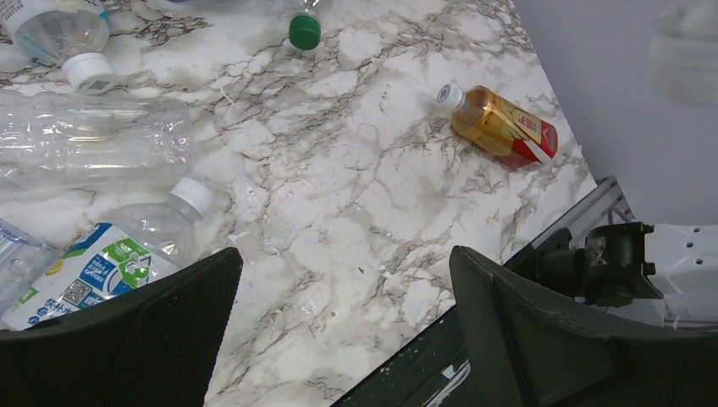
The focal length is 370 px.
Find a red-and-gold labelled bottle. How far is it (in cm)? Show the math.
Location: (489, 120)
Edge pixels: (483, 147), (509, 101)
Size in pixels = sqrt((509 - 483)^2 + (147 - 101)^2) = 53 px
Real size: about 6.5 cm
Depth = focal length * real size / size in pixels = 370 * 6.5 / 53 = 45.4 cm
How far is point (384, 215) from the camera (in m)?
0.412
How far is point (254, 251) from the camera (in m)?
0.331
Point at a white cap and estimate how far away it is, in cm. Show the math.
Location: (88, 69)
Edge pixels: (72, 84), (107, 62)
Size in pixels = sqrt((107 - 72)^2 + (84 - 62)^2) = 41 px
Real size: about 2.9 cm
Depth = focal length * real size / size in pixels = 370 * 2.9 / 41 = 26.2 cm
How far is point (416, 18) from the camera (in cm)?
51.5
